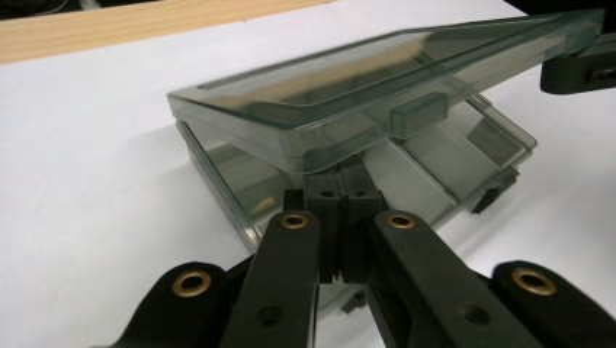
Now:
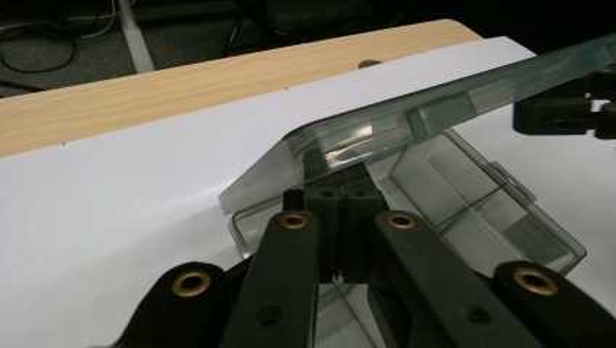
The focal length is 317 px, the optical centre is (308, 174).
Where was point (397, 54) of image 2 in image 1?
out of view
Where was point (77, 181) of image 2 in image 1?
[14, 102]
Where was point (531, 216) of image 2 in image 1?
[487, 119]
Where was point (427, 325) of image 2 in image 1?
on the gripper
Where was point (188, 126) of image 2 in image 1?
[139, 53]
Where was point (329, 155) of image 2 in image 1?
moved
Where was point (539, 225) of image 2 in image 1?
[495, 126]
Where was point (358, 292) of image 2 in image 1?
hidden
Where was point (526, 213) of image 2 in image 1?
[482, 117]
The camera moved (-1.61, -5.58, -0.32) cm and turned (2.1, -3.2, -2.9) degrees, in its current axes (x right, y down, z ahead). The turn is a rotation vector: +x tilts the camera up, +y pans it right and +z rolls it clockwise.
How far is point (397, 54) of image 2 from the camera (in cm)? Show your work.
Match in image 1: out of view, so can't triangulate
Depth ~ 44.8 cm
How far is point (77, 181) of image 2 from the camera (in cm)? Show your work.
Match in image 1: (14, 102)
Lens distortion: small
Corrected for the turn = (14, 102) rotated by (-2.1, 3.2, 2.9) degrees = (51, 104)
Disparity in y = 104 - 181 = -77 px
Pixels from centre = 104 - 174 = -70 px
Depth = (focal length * move down - pixels from centre * move ahead) / disparity = (317 * (-5.58) - (-70) * (-0.32)) / (-77) = (-1768.86 - 22.4) / (-77) = -1791.26 / (-77) = 23.3 cm
